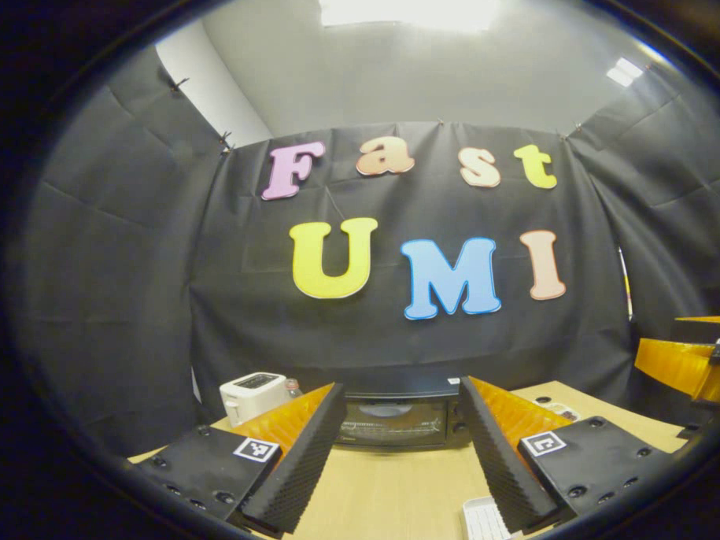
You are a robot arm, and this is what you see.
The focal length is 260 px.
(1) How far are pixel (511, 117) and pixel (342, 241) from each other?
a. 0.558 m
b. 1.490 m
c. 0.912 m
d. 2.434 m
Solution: d.
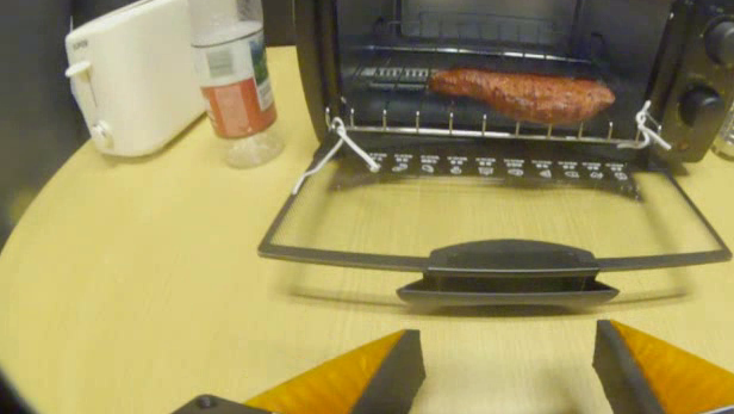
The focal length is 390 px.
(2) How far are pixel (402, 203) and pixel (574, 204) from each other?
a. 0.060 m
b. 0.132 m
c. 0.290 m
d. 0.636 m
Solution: b.
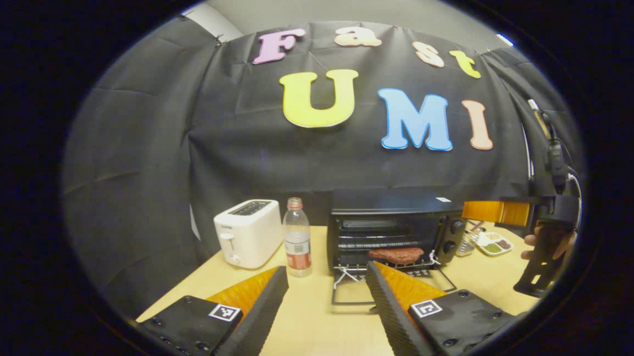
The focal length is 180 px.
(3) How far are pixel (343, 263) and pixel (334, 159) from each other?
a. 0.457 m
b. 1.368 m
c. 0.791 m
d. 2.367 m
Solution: a.
